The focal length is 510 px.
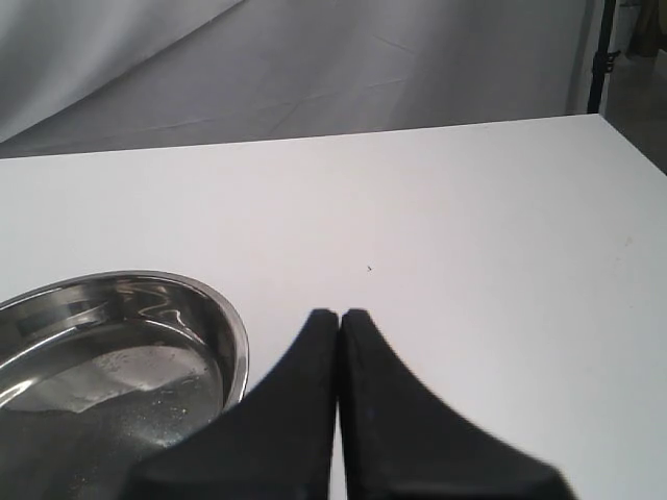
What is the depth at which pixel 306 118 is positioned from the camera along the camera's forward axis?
1.193 meters

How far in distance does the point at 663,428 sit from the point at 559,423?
0.183 ft

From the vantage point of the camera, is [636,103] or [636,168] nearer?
[636,168]

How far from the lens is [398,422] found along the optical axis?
6.9 centimetres

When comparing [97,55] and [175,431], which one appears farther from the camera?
[97,55]

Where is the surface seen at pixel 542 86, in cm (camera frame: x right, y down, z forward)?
(45.6, -30.7, 112.4)

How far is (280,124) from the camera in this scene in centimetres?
120.5

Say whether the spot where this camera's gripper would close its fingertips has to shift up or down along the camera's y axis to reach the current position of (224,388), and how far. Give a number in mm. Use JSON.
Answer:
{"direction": "down", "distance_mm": 68}

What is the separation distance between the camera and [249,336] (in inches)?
14.98

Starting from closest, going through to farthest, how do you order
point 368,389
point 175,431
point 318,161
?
point 368,389
point 175,431
point 318,161

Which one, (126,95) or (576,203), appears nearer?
(576,203)

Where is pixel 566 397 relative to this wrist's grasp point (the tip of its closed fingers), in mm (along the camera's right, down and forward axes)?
(140, 69, 195)

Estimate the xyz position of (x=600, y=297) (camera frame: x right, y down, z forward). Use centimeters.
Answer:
(19.8, 5.1, 38.2)

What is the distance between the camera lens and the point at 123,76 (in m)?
1.138

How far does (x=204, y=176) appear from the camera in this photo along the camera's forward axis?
0.603 m

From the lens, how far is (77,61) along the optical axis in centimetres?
111.9

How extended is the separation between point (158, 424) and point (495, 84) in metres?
1.028

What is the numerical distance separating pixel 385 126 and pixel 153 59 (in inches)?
20.83

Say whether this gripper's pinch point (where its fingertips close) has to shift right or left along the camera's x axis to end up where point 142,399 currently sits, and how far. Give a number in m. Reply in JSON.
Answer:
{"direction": "left", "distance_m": 0.125}

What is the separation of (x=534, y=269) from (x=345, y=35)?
0.805m

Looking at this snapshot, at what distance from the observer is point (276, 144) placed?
0.666 m

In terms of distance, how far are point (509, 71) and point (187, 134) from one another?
0.742 m

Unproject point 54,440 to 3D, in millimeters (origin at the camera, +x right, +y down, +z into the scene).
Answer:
(-170, 130, 317)

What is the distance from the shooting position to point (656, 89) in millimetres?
2582

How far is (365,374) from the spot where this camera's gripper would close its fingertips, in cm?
3.6

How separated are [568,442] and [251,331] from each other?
8.59 inches

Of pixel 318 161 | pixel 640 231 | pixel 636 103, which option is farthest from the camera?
pixel 636 103
